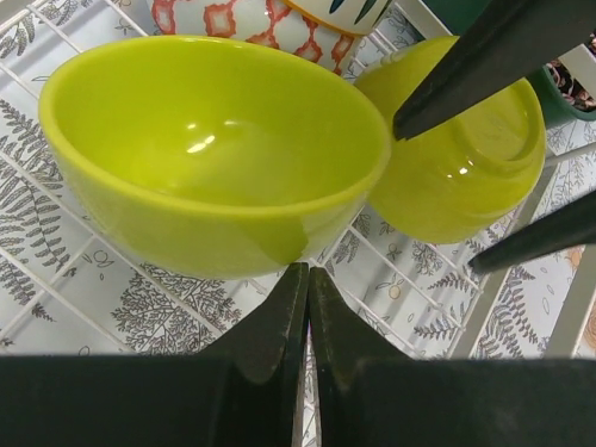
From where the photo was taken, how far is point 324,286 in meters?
0.121

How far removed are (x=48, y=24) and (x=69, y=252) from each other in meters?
0.110

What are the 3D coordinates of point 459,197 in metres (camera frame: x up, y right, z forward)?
(0.012, 0.074, 0.213)

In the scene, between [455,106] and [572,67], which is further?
[572,67]

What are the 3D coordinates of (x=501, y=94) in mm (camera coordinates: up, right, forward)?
(63, 100, 225)

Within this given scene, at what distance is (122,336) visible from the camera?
0.225 m

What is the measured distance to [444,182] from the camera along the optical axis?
21.1 centimetres

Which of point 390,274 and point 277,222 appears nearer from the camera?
point 277,222

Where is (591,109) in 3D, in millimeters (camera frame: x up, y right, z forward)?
(68, 174, 269)

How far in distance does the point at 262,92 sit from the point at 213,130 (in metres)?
0.026

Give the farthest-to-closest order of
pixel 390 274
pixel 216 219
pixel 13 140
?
pixel 390 274 > pixel 13 140 > pixel 216 219

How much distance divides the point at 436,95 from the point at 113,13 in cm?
20.5

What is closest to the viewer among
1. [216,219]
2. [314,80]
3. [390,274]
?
[216,219]

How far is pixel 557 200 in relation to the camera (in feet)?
1.190

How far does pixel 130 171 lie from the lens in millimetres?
173

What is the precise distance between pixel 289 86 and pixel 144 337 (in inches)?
5.40

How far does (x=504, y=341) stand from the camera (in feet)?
1.031

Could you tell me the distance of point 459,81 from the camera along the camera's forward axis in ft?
0.397

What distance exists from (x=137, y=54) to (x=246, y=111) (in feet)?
0.157

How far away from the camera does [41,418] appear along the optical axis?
0.104 feet

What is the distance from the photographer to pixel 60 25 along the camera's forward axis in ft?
0.793

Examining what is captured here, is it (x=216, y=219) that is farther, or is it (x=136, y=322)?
(x=136, y=322)

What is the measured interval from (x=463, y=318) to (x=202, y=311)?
171mm
